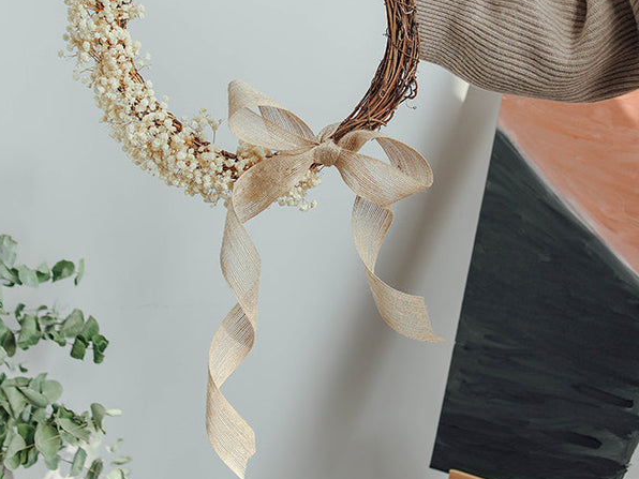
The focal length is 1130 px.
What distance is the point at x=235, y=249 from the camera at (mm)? Maybe 994 millimeters.
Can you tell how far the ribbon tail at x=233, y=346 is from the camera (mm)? Estimated at 1012 millimeters.
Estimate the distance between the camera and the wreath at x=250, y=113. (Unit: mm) Roughly 1008 millimeters from the viewpoint.
